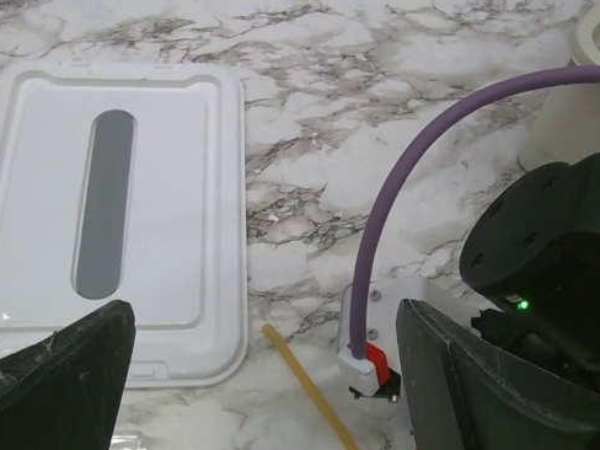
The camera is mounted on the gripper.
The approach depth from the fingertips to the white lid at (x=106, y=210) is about 8.0in.
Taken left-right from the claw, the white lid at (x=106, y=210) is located 5.4in left.
